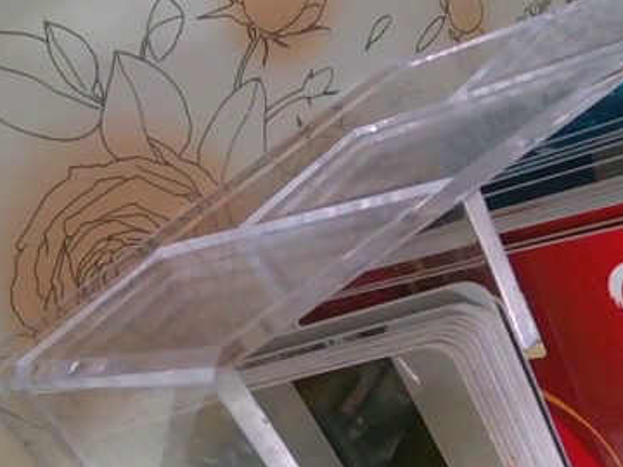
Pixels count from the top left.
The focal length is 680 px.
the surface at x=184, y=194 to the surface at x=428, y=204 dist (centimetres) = 5
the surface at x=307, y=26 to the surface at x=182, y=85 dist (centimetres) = 3
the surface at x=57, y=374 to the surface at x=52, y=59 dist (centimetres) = 5
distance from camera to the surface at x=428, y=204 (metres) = 0.08
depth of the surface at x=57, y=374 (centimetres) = 9
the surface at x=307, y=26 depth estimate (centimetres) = 13
